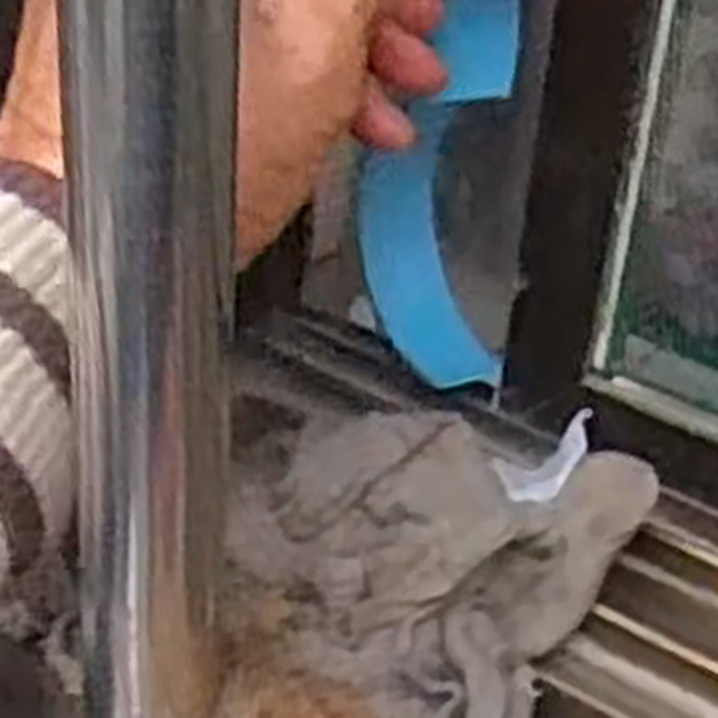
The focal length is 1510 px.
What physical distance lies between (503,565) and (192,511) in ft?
0.383

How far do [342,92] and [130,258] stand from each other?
0.286 feet

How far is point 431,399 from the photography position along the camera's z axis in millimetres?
376

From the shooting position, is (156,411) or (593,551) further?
(593,551)

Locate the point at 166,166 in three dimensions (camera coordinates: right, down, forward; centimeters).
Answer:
(-2.4, -2.4, 19.0)

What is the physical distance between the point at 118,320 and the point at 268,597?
0.364 ft

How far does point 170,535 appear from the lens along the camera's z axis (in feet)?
0.726

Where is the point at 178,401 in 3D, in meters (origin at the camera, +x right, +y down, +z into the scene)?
(-0.025, 0.006, 0.209)

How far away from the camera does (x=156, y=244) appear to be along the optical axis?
195 millimetres

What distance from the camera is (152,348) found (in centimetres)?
20.3

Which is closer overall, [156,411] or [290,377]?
[156,411]

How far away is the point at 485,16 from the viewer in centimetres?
32.9

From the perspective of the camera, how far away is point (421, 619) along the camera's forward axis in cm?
30.7

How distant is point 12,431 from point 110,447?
0.031 meters

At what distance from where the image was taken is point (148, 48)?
181 millimetres

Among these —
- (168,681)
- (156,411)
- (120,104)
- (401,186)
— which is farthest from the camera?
(401,186)

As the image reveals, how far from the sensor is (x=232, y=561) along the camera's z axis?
0.970 feet

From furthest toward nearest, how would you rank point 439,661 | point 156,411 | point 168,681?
point 439,661 → point 168,681 → point 156,411

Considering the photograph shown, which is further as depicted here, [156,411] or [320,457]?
[320,457]

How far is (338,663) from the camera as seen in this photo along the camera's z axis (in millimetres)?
301

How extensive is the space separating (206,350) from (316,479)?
11.7cm

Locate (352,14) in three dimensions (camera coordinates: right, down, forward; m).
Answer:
(-0.001, -0.062, 0.275)

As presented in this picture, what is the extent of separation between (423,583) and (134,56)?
0.153 metres
